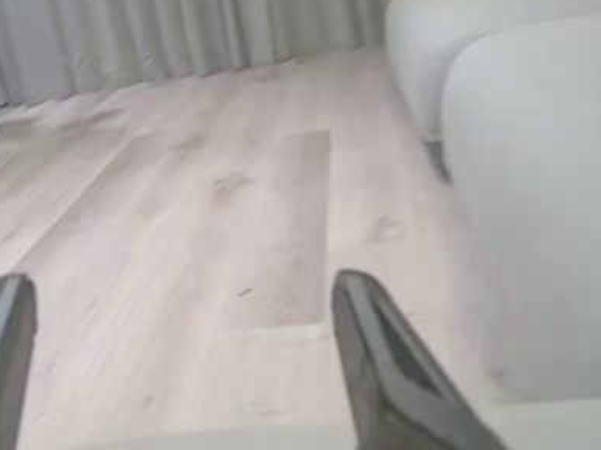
So how far away from us is the spot at pixel [432, 304] in this picture, in cm?
=> 129
Looking at this photo, is the spot at pixel [213, 253] farther from the camera than the spot at pixel [182, 100]?
=> no
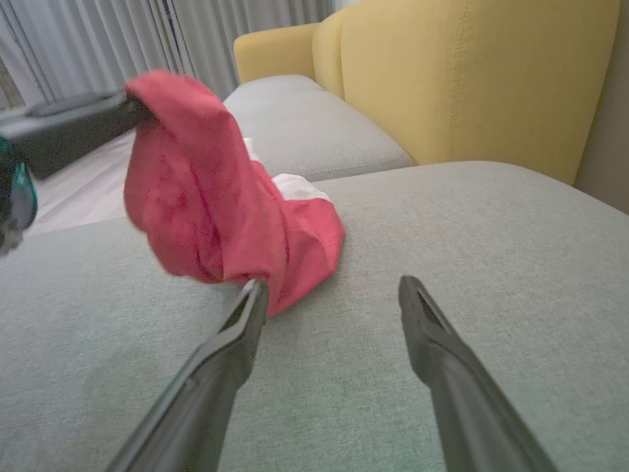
So how far away from us is the spot at pixel [242, 404] in this picture, in cm?
=> 18
Looking at this photo, is the spot at pixel [96, 270] farther from the camera than the spot at pixel [206, 244]?
=> yes
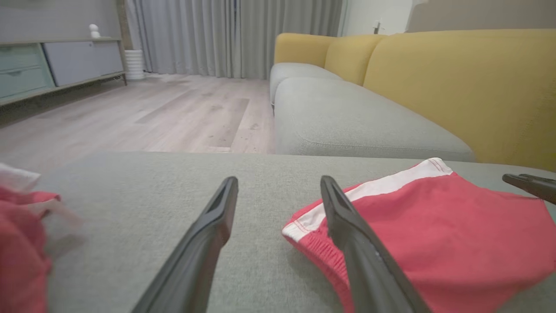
So how far away from us is the spot at pixel [389, 181] in this picture, in cm?
=> 28
Looking at this photo, is the spot at pixel [405, 135] farther from the camera than the spot at pixel [70, 246]?
=> yes
